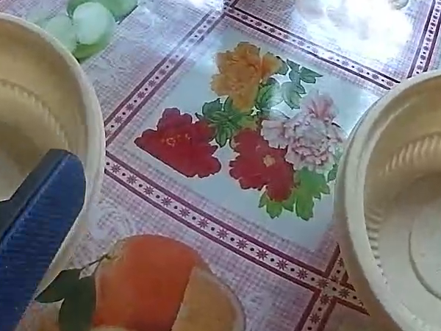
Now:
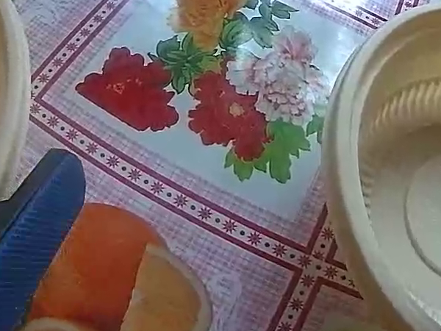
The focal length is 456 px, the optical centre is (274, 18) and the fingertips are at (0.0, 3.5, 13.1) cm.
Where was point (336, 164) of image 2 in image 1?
[345, 204]
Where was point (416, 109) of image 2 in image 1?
[421, 160]
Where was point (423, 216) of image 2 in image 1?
[425, 249]
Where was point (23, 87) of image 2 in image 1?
[95, 141]
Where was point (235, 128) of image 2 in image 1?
[268, 175]
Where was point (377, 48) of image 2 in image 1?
[384, 109]
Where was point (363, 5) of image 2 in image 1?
[380, 69]
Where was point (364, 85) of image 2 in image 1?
[370, 141]
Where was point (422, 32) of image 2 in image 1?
[426, 94]
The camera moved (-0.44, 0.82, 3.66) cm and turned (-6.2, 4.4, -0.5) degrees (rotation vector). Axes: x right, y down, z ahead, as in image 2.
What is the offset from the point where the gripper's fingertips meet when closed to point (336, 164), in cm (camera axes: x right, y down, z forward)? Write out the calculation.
In image 1: (345, 204)
Lens distortion: too large to triangulate
Estimated depth ≈ 11.3 cm
Right of the camera ≈ 1.6 cm
Down from the camera ≈ 3.8 cm
Offset = (right, down, depth) - fingertips = (1.6, 3.8, 11.3) - (0.0, 3.5, 13.1) = (1.6, 0.3, -1.8) cm
Between the fingers? yes
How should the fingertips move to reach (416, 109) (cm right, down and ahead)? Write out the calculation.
In image 1: (421, 160)
Lens distortion: too large to triangulate
Estimated depth ≈ 17.9 cm
Right of the camera ≈ 5.9 cm
Down from the camera ≈ 3.7 cm
Offset = (right, down, depth) - fingertips = (5.9, 3.7, 17.9) - (0.0, 3.5, 13.1) = (5.9, 0.2, 4.8) cm
Between the fingers? no
